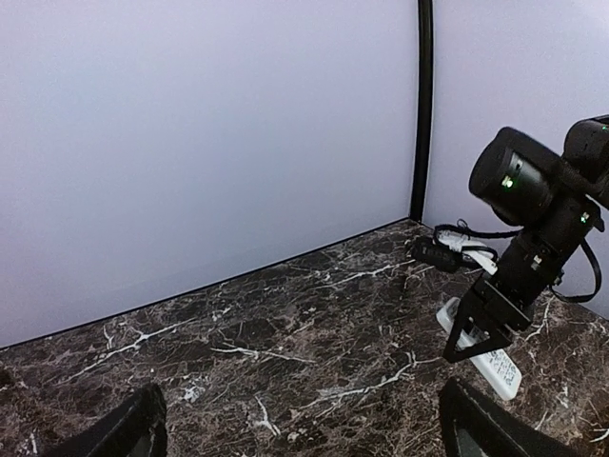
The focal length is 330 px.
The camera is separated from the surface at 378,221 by 35.2 inches.
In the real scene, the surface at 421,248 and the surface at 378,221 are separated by 23.0 inches, point to point.
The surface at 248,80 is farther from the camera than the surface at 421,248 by 10.1 inches.
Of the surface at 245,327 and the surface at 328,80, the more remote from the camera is the surface at 328,80.
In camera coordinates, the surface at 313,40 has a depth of 24.0 inches.
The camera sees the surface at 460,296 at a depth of 22.8 inches.
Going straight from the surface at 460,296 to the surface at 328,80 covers 20.8 inches.
